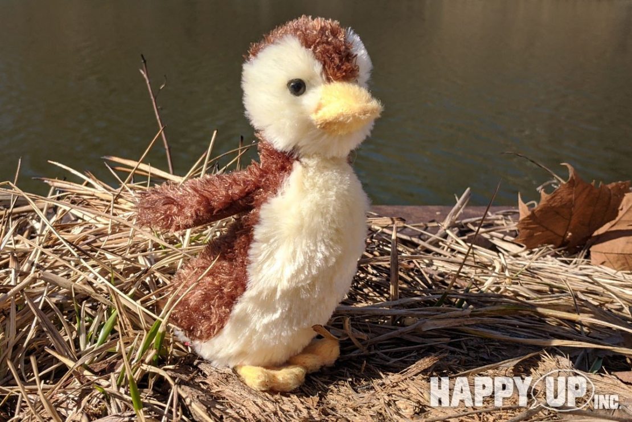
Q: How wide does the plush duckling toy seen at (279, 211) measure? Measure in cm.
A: 11.4
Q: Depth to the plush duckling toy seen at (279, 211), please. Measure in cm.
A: 46.9
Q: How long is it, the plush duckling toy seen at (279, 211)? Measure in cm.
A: 19.0
